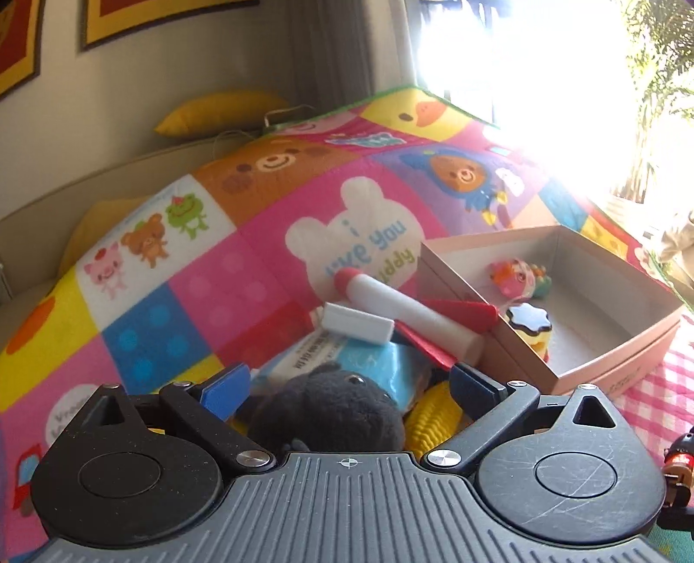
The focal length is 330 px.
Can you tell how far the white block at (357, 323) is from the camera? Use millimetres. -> 210mm, roughly.
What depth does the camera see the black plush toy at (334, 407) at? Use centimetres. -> The camera is 12.6cm from the black plush toy at (334, 407).
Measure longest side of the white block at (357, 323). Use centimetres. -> That's around 4.7cm.
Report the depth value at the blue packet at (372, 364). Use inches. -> It's about 7.8in away.
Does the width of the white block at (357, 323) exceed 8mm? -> Yep.
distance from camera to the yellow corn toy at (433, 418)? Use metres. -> About 0.174m from the camera.
